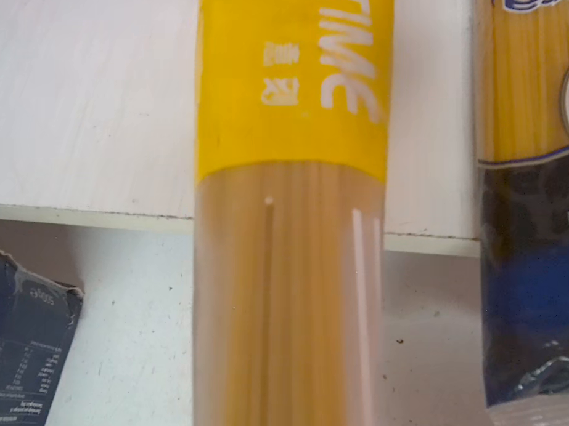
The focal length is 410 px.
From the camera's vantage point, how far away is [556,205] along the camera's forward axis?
5.86 inches

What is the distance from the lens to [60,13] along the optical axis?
0.261 meters

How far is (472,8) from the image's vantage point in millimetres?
229

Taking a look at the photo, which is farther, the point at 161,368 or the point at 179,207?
the point at 161,368

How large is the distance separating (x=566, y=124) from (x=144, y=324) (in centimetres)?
22.0

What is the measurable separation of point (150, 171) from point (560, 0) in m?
0.191

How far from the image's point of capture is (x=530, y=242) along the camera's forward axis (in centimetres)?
14.6

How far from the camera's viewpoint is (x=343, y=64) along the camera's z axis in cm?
9.5

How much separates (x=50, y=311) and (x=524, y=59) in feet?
0.816

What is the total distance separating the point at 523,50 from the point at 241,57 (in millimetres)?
139

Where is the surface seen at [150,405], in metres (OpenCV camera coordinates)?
(-0.074, 0.099, 0.214)

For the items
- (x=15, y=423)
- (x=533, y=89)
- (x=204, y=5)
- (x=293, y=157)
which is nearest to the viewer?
(x=293, y=157)

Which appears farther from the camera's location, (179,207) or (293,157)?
(179,207)

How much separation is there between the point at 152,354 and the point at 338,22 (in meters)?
0.193

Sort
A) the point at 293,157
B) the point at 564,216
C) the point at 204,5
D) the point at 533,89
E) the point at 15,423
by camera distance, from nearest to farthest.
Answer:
the point at 293,157
the point at 204,5
the point at 564,216
the point at 533,89
the point at 15,423

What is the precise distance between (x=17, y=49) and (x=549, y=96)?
0.275 metres

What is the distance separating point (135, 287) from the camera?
245 millimetres

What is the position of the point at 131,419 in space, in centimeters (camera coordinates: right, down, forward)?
(-8.4, 10.5, 21.2)

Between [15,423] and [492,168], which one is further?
[15,423]

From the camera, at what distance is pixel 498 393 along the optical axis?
0.130 m

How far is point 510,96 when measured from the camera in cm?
17.4

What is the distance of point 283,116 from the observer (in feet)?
0.289

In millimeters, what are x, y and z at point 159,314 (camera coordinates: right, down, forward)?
(-74, 57, 236)
